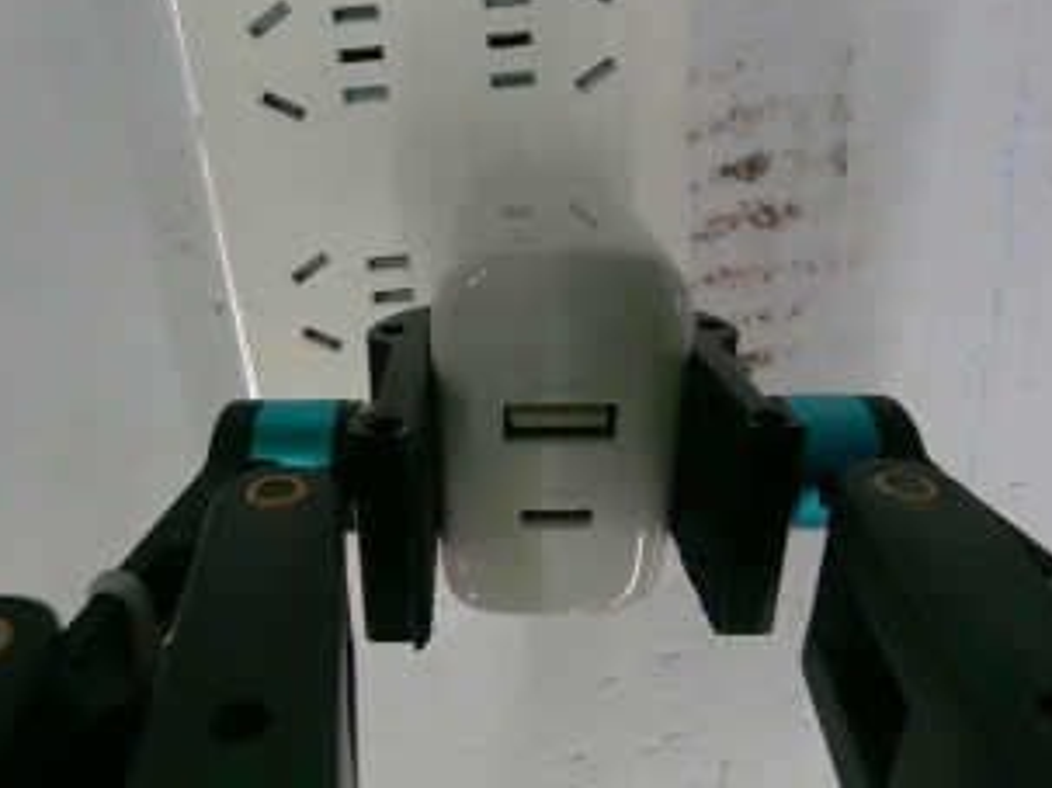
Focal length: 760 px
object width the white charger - 3.1 centimeters.
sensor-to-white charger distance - 9.0 centimeters.
